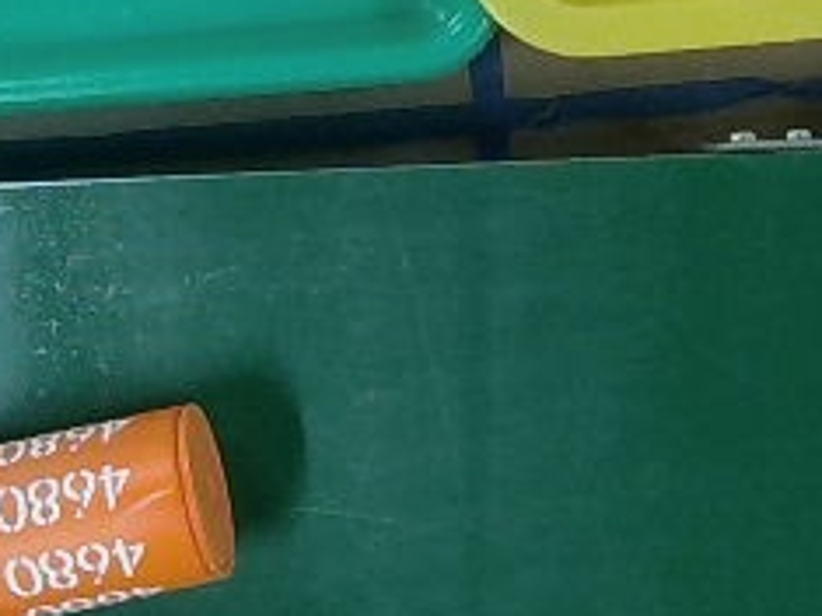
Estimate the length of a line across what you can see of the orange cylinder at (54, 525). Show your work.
Physical size ≈ 4.6 cm
Edge pixels: (35, 435), (72, 610)
Size in the image = √((72 − 35)² + (610 − 435)²) = 179 px
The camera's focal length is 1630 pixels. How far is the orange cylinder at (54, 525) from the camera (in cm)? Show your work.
Distance from the camera = focal length × physical size ÷ size in the image = 1630 × 4.6 ÷ 179 = 41.9 cm
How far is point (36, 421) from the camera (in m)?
0.436
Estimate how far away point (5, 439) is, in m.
0.436
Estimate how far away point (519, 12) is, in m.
0.463
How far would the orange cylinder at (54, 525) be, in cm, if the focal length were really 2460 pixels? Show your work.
Distance from the camera = focal length × physical size ÷ size in the image = 2460 × 4.6 ÷ 179 = 63.2 cm
